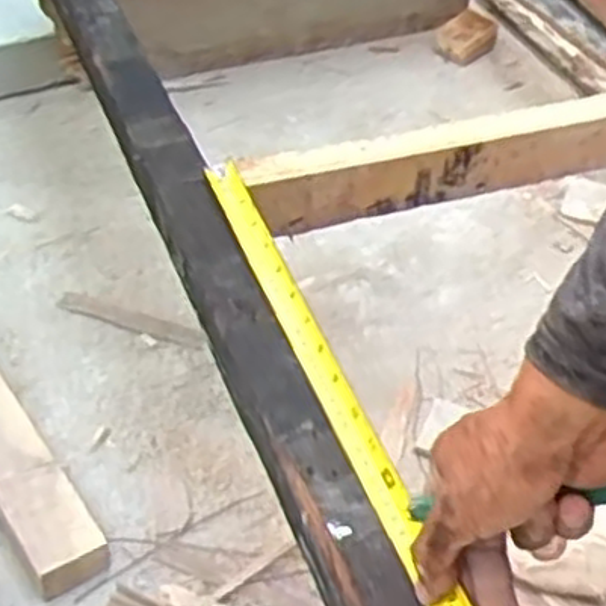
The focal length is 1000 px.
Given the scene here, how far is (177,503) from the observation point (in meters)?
0.88

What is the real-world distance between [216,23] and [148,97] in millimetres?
514

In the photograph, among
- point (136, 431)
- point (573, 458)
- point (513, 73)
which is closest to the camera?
point (573, 458)

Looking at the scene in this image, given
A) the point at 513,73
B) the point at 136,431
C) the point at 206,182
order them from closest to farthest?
the point at 206,182 < the point at 136,431 < the point at 513,73

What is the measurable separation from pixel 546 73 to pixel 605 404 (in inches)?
40.35

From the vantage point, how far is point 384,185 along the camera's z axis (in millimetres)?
814

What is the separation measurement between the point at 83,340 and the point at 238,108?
438 mm

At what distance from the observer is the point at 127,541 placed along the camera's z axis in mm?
845

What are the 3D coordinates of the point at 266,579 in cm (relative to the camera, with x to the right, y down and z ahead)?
(-2.9, 22.3, 81.1)

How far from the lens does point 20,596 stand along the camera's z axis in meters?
0.81

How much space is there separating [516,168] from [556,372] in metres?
0.45

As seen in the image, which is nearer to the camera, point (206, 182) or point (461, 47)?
point (206, 182)

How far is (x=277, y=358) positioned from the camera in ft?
2.05

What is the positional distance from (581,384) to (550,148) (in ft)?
1.54

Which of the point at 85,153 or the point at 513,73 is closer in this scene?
the point at 85,153

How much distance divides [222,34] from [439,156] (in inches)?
24.35

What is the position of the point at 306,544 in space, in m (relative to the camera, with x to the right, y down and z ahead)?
(0.002, 0.137, 0.569)

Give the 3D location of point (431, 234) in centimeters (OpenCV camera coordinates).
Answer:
(14.6, -7.7, 112.8)

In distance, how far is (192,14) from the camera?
130.0cm

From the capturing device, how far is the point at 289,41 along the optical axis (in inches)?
54.36

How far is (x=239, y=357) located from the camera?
63.5 centimetres

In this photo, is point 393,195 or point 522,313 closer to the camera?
point 393,195

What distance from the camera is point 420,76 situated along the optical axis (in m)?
1.36
